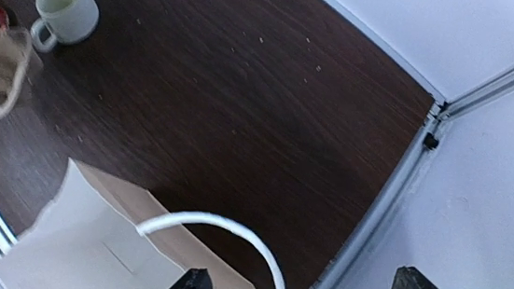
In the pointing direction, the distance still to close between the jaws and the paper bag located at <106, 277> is 0.14 m.
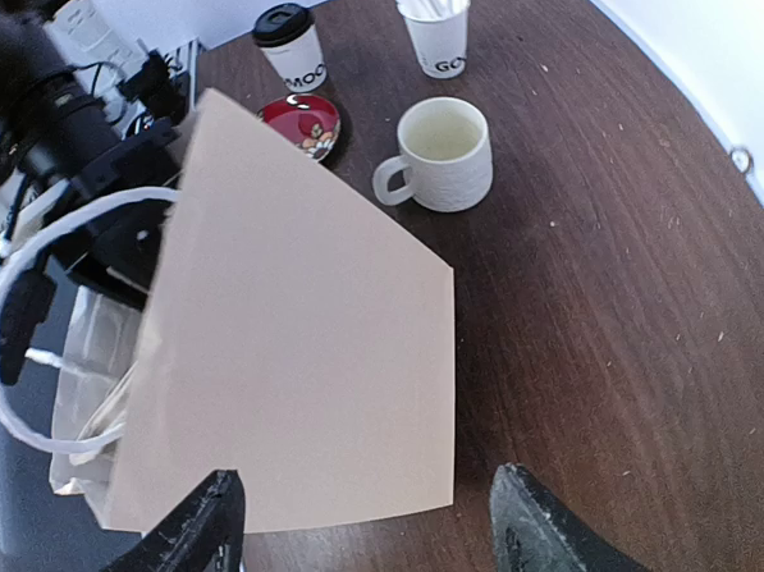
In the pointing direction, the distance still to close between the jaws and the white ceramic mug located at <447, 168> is 0.34 m.
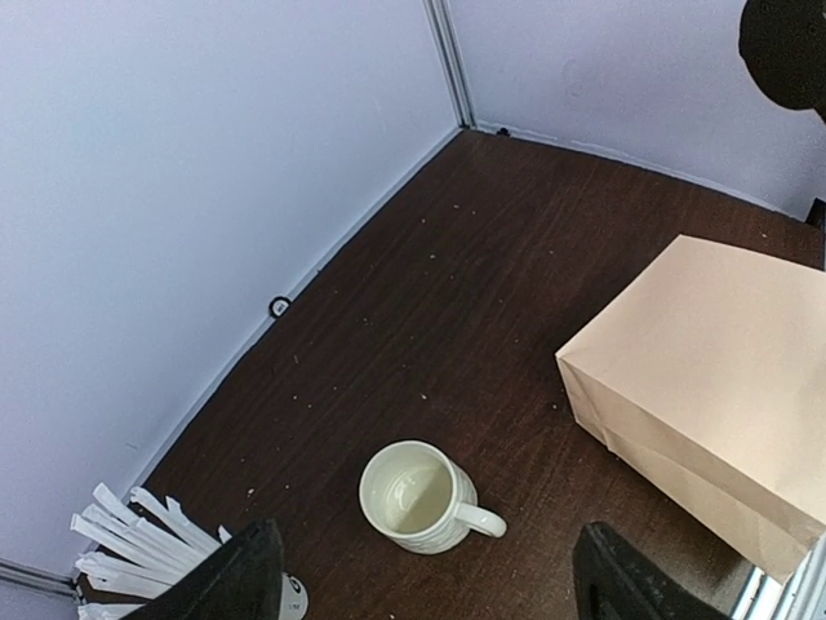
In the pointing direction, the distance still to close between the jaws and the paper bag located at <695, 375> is 0.18 m.
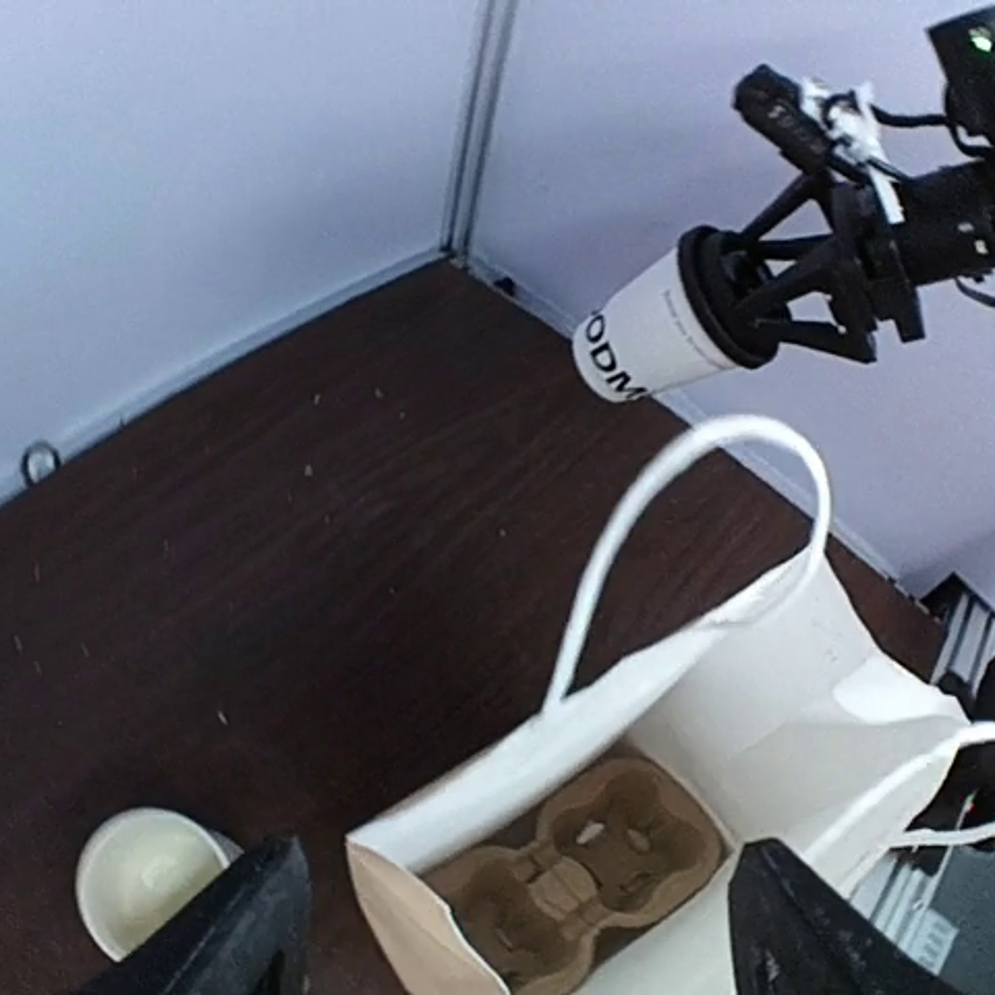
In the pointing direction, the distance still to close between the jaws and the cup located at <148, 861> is 0.16 m.
